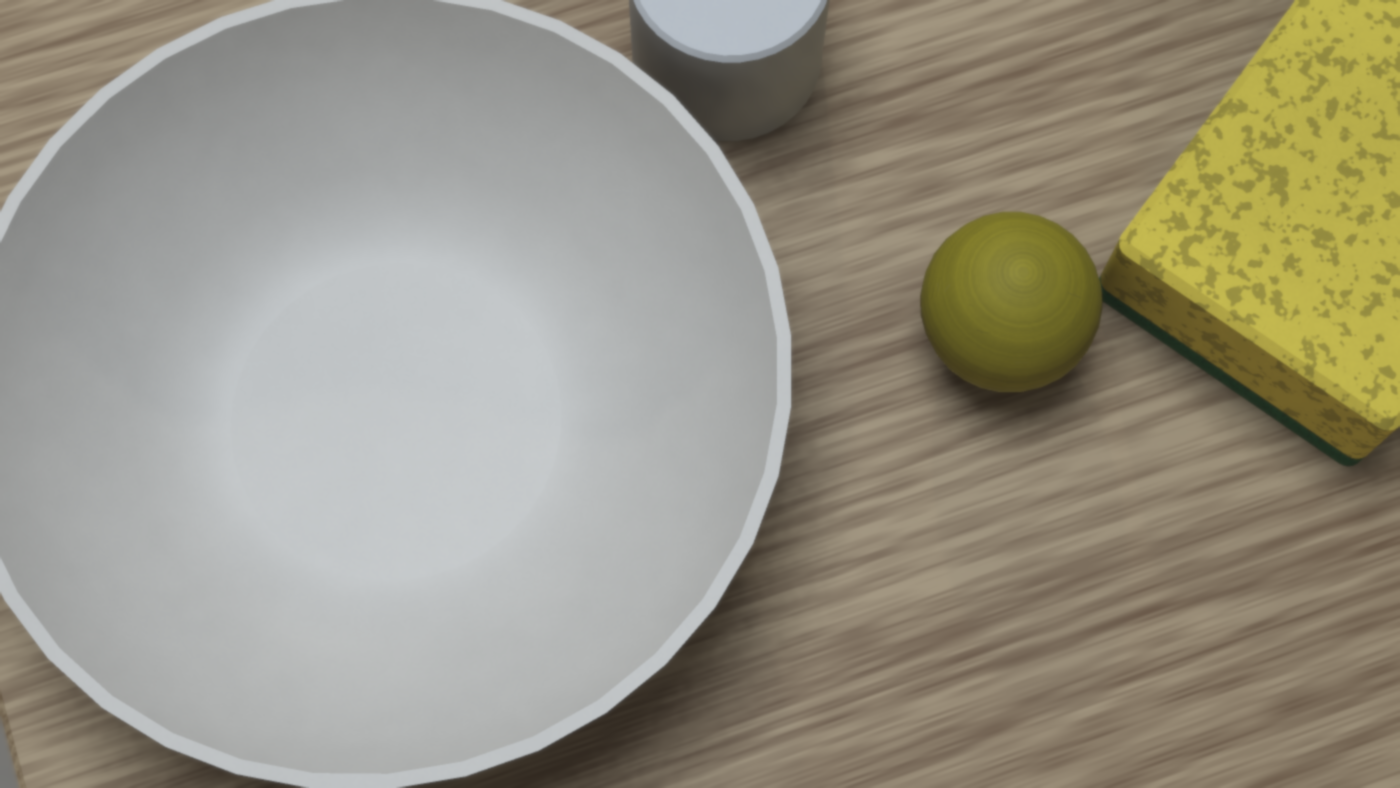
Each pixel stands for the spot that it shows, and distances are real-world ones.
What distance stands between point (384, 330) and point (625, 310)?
0.06m

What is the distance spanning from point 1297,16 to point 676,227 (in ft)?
0.48

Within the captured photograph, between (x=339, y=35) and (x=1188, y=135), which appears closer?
(x=339, y=35)

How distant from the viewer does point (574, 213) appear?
0.52 metres

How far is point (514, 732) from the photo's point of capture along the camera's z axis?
1.503 feet

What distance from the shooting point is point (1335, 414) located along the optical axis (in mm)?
493

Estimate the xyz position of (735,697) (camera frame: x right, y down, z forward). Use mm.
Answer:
(8, 67, 499)

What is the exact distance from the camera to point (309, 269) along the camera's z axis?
1.712 ft

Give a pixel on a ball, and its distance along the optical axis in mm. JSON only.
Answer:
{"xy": [1011, 301], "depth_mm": 484}

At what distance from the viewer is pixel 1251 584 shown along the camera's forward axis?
506mm

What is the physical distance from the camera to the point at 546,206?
519mm

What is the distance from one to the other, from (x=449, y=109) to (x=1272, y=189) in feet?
0.61

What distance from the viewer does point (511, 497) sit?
507 mm

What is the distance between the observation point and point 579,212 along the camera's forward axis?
51.5 centimetres

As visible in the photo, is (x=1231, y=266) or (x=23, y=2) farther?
(x=23, y=2)

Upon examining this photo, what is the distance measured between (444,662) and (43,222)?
0.423ft

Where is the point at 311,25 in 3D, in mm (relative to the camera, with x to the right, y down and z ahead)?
(-86, -82, 501)
